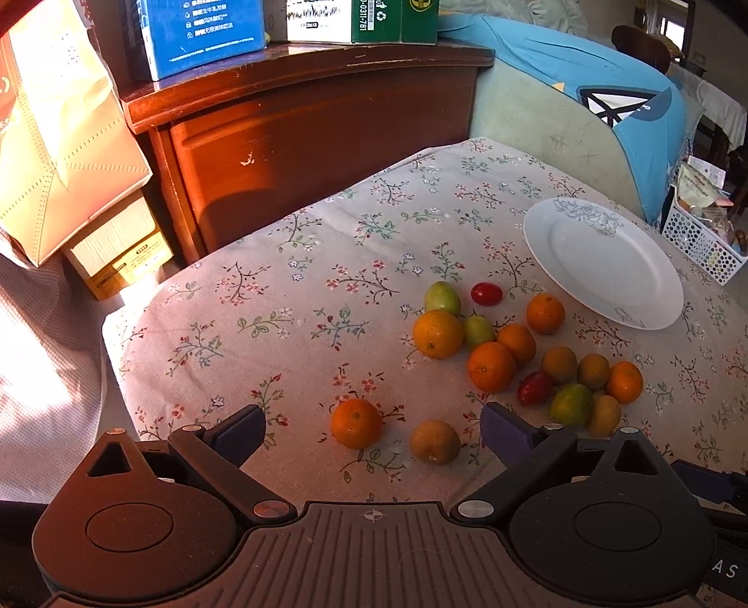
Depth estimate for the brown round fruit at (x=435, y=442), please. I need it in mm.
181 millimeters
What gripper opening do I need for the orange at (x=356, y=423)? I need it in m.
0.030 meters
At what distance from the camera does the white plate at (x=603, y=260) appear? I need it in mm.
314 millimeters
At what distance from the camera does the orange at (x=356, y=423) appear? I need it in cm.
18.7 centimeters
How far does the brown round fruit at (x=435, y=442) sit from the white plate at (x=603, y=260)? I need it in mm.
285 millimeters
